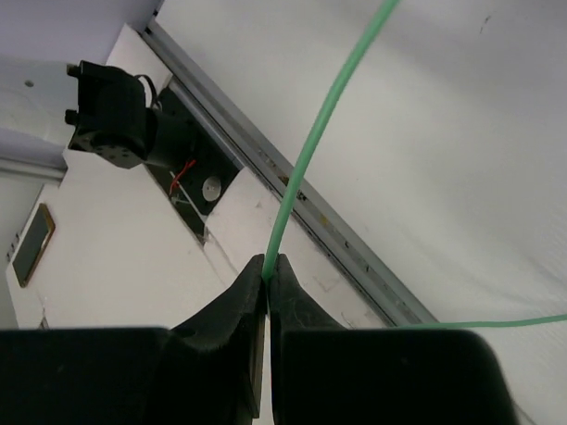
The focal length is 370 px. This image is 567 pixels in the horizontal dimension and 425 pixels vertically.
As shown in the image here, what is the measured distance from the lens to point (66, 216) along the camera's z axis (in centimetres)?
67.6

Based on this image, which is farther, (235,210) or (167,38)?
(167,38)

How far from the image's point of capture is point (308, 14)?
1.218ft

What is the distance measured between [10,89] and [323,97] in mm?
267

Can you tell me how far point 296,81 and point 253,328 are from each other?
0.336 metres

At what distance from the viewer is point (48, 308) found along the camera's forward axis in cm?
68.6

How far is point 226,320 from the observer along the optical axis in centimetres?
8.1

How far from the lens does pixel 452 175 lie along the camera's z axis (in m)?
0.271

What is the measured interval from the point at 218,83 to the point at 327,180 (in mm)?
207

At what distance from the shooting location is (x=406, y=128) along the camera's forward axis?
297 mm

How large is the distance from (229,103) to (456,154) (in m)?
0.265

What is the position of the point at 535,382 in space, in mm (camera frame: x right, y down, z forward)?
(159, 108, 227)

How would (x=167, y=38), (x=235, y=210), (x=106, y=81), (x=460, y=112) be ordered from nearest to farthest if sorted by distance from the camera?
(x=460, y=112), (x=106, y=81), (x=235, y=210), (x=167, y=38)

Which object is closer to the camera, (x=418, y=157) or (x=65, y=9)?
(x=418, y=157)

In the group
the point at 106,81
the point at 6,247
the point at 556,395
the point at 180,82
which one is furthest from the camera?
the point at 6,247

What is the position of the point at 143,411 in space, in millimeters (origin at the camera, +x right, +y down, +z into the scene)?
(-11, 16, 29)

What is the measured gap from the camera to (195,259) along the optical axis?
17.38 inches

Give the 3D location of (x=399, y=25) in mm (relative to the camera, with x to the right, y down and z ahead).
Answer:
(99, -159, 309)

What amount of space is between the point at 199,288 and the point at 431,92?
31.8 centimetres

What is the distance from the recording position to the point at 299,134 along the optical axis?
1.190 ft

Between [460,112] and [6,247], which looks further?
[6,247]

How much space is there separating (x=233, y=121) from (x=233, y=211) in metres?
0.106

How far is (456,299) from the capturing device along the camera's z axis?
10.27 inches
